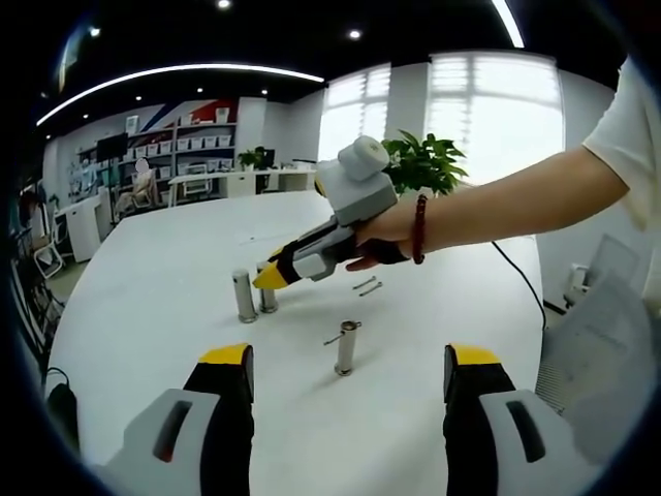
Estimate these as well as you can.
Q1. Camera-to-surface at (443,269) range?
A1. ~1.4 ft.

Q2. What's the depth to the surface at (280,186)?
A2. ~12.9 ft.

Q3. How far are the surface at (443,103) and the surface at (490,151) from each other?
A3. ~2.8 ft.

Q4. What is the distance between the surface at (244,265) and the surface at (223,114), measured point to point?
A4. ~17.2 ft.

